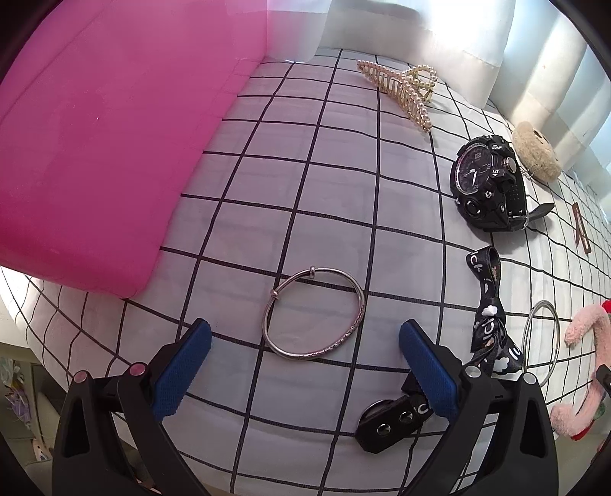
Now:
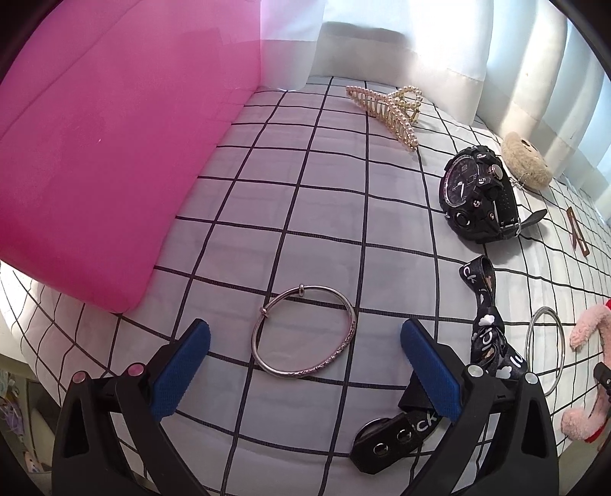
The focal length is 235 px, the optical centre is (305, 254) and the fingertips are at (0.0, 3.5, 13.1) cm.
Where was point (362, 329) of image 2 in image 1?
[371, 313]
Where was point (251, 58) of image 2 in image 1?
[257, 29]
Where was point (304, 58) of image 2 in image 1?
[313, 30]
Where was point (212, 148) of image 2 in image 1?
[217, 122]
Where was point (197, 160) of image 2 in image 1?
[202, 135]
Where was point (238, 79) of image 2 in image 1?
[243, 50]
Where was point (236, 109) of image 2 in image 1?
[242, 80]
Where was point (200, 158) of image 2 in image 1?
[206, 132]
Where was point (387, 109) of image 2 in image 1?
[400, 87]
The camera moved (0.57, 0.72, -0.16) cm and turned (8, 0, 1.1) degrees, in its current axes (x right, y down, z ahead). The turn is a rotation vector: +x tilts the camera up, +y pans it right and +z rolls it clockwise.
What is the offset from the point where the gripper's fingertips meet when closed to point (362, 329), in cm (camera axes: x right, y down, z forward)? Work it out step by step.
Match in image 1: (371, 313)
Lens distortion: too large to triangulate
Estimated depth ~ 11.1 cm
Right of the camera ~ 2.9 cm
Down from the camera ~ 3.8 cm
Offset = (right, down, depth) - fingertips = (2.9, 3.8, 11.1) - (0.0, 3.5, 13.1) = (2.9, 0.3, -2.0) cm
Between the fingers? maybe
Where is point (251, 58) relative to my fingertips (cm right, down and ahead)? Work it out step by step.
Match in image 1: (257, 29)
Lens distortion: too large to triangulate
Estimated depth ~ 18.0 cm
Right of the camera ~ -5.7 cm
Down from the camera ~ -20.8 cm
Offset = (right, down, depth) - fingertips = (-5.7, -20.8, 18.0) - (0.0, 3.5, 13.1) = (-5.7, -24.3, 4.9) cm
Between the fingers? no
